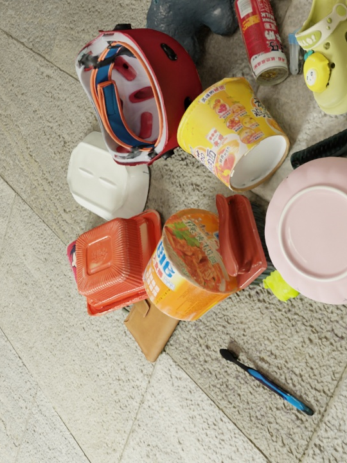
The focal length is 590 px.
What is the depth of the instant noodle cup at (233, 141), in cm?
84.3
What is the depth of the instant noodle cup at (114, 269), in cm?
104.6
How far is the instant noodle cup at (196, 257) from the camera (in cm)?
89.2
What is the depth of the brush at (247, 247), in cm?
85.2
